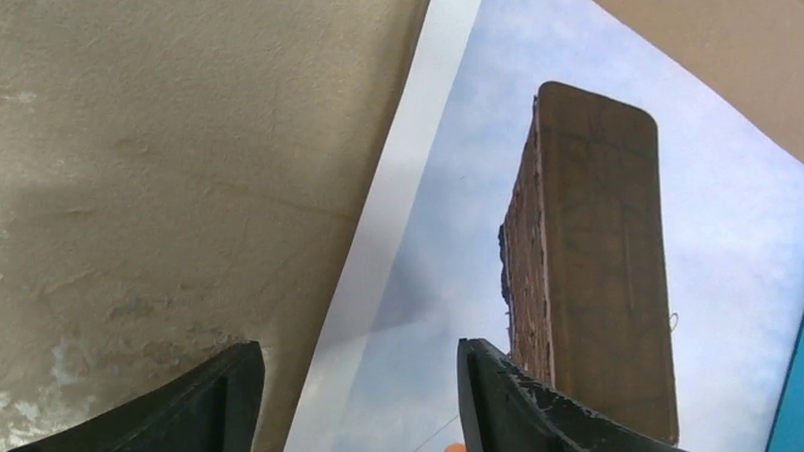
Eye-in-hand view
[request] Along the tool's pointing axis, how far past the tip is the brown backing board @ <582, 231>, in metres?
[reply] To be level with the brown backing board @ <582, 231>, the gripper must still advance 0.056 metres.
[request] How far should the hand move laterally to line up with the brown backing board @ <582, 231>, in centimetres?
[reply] The TCP must translate sideways to align with the brown backing board @ <582, 231>, by 7.9 centimetres to the right.
